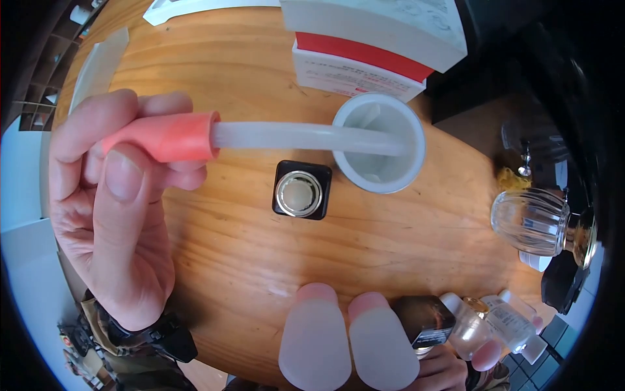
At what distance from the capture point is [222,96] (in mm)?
129

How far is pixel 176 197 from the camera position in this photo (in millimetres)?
136

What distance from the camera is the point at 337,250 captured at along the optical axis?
0.136 metres

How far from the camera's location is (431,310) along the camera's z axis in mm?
109

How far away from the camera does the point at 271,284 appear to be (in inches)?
5.55

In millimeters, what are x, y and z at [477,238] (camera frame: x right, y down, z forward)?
(158, 39, 128)

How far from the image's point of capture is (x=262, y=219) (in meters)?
0.136

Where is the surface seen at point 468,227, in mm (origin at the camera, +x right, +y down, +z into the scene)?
(142, 28, 128)

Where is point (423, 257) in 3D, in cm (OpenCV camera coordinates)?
(9.5, 5.0, 13.3)

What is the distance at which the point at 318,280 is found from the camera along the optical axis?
5.50 inches

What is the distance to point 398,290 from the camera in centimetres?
13.7

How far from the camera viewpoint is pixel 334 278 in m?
0.139
